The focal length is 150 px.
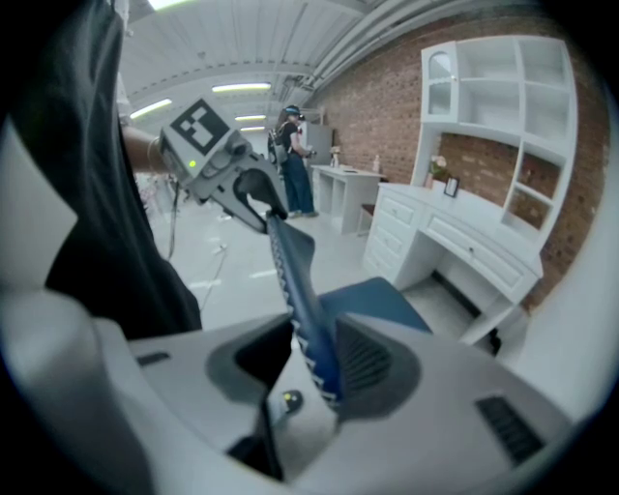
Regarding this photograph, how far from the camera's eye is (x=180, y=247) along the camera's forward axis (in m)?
1.468

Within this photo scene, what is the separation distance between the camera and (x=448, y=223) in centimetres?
53.9

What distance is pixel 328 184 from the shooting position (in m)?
2.174

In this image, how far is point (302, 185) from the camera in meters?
1.998

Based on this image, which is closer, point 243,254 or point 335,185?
point 243,254

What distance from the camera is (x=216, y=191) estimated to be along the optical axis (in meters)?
0.157

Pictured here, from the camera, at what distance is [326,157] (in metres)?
2.596

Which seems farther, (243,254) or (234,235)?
(234,235)

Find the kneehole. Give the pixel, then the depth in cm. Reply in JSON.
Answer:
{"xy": [441, 291], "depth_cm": 103.2}

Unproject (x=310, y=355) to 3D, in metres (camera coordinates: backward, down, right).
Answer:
(-0.085, 0.075, -0.003)

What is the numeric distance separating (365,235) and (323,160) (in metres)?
1.806

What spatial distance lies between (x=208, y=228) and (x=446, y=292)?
2978mm

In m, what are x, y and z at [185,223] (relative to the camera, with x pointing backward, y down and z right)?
(-2.061, -0.369, -2.289)

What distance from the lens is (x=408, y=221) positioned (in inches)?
30.30

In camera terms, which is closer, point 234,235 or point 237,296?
point 237,296

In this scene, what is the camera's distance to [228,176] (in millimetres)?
165

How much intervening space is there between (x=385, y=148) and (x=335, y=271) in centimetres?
157.9

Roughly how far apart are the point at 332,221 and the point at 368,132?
1.371 meters
